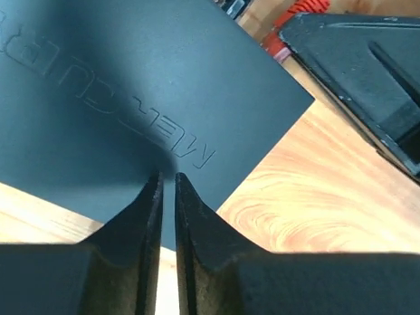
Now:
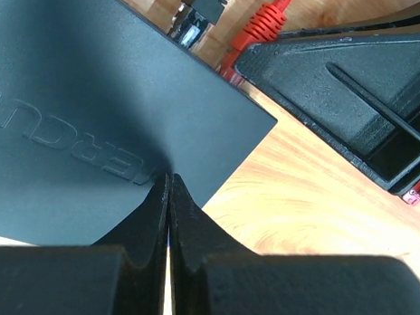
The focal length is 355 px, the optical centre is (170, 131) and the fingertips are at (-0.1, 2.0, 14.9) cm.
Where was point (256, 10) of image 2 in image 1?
out of view
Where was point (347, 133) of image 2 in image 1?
[380, 114]
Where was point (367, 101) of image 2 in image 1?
[404, 85]
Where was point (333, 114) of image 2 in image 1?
[368, 94]
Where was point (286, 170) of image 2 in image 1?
[318, 160]
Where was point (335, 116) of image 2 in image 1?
[370, 96]
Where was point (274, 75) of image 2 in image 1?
[317, 46]
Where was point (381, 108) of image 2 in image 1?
[418, 90]
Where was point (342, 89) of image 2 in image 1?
[380, 70]
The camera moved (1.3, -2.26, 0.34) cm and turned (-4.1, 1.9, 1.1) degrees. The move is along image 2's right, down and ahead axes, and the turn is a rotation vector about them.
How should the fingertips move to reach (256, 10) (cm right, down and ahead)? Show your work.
In image 1: out of view, so can't triangulate
Depth by eye ≈ 15.0 cm
Right of the camera = (x − centre x) × depth ÷ focal length = (256 − 170) × 15.0 ÷ 355 = 3.6 cm
Down from the camera = (y − centre y) × depth ÷ focal length = (10 − 131) × 15.0 ÷ 355 = -5.1 cm
Offset = (right, down, depth) − fingertips = (3.6, -5.1, 15.0) − (-0.1, 2.0, 14.9) = (3.7, -7.1, 0.1) cm
Would the fingertips close on that exact spot? no
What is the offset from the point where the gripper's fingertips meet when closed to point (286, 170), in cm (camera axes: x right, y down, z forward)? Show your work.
In image 1: (318, 160)
Lens distortion: small
With the camera's turn undone = (318, 160) rotated by (4.1, -1.9, -1.1) degrees = (304, 132)
Parallax in y = 132 − 170 = -38 px
Pixels from centre = 132 − 131 = 1 px
Depth = (focal length × move down − pixels from centre × move ahead) ÷ parallax = (355 × (-2.26) − 1 × 0.34) ÷ (-38) = (-802.3 − 0.34) ÷ (-38) = -802.64 ÷ (-38) = 21.1 cm
Right of the camera = (x − centre x) × depth ÷ focal length = (286 − 170) × 21.1 ÷ 355 = 6.9 cm
Down from the camera = (y − centre y) × depth ÷ focal length = (170 − 131) × 21.1 ÷ 355 = 2.3 cm
Offset = (right, down, depth) − fingertips = (6.9, 2.3, 21.1) − (-0.1, 2.0, 14.9) = (7.0, 0.3, 6.2) cm
Would the fingertips close on that exact spot? no
